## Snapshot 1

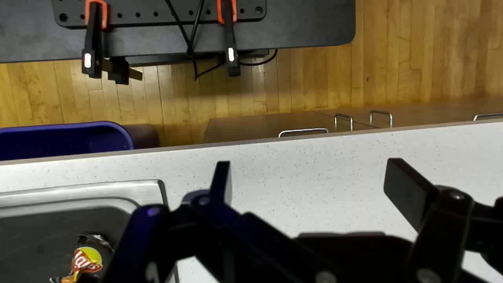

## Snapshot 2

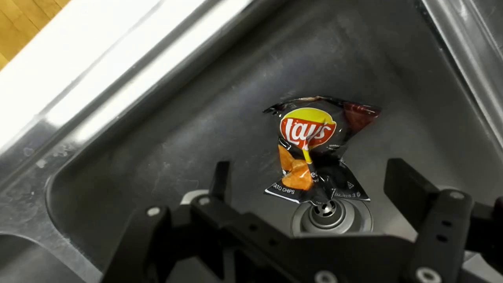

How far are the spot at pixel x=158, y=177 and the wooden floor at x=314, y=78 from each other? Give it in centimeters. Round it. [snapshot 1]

105

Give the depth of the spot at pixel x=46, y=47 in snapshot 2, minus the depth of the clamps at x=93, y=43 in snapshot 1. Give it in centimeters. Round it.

-18

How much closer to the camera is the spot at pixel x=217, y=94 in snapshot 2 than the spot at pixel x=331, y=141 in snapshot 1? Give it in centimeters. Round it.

12

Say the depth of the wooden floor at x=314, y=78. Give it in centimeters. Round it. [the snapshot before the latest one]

135

